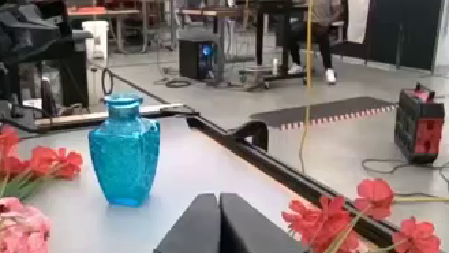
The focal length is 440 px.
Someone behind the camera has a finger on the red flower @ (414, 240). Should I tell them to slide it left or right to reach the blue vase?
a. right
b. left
b
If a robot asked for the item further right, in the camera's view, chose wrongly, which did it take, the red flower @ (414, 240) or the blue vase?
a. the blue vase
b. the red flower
a
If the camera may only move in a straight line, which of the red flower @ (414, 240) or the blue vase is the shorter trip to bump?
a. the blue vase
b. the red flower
b
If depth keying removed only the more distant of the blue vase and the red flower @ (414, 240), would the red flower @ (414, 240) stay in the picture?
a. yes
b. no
a
